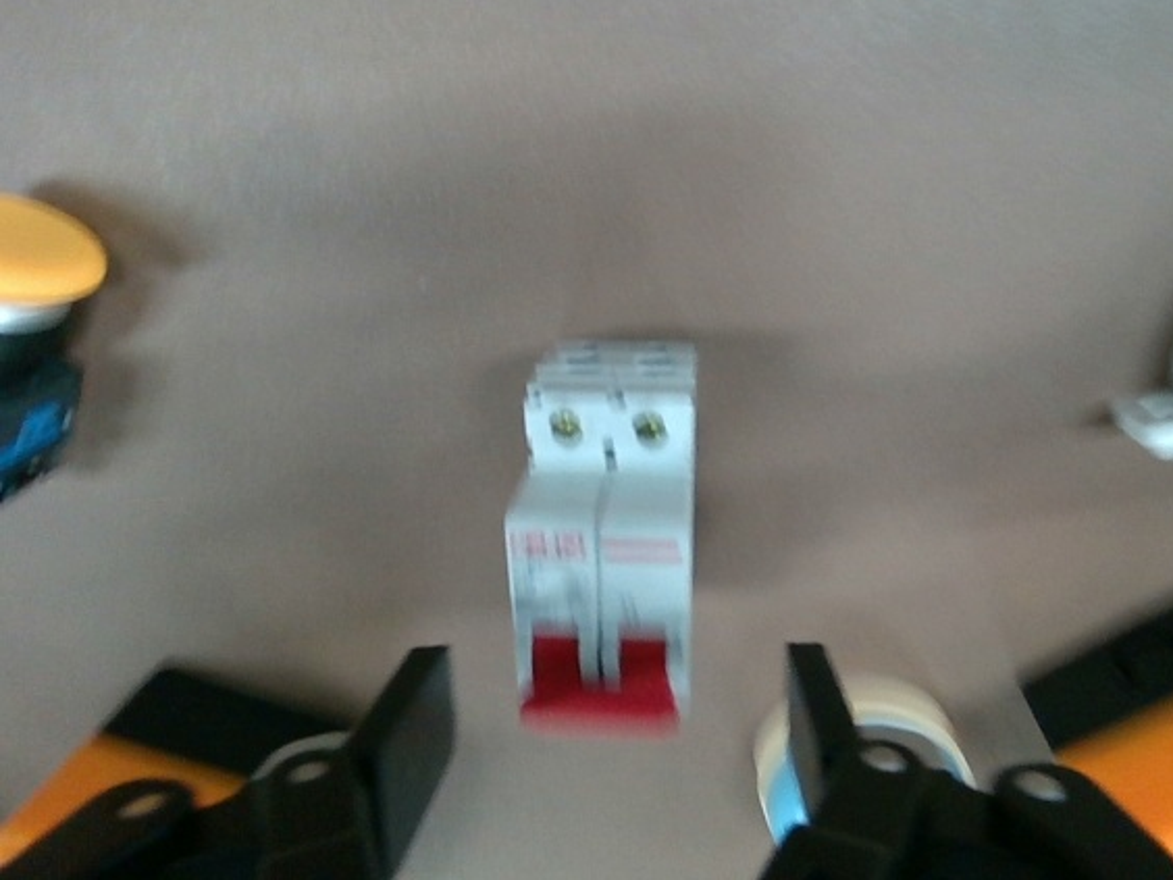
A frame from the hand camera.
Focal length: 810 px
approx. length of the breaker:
3.6 in
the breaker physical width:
1.5 in
